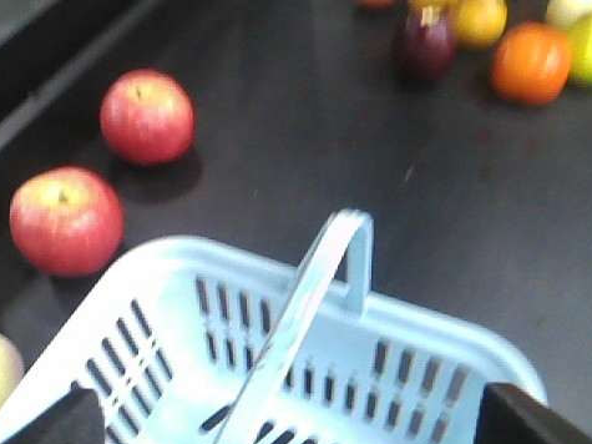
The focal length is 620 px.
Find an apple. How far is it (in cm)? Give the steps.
Pixel: (65, 221)
Opposite edges: (66, 166), (66, 276)
Span in pixels = 276 - 166 = 110 px
True span ~ 10.2 cm
Distance from the camera = focal length * true span / span in pixels = 620 * 10.2 / 110 = 57.5 cm
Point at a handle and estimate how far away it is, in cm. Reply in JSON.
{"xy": [284, 351], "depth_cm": 24.9}
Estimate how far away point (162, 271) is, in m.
0.41
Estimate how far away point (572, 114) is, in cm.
70.8
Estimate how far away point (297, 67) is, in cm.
79.2
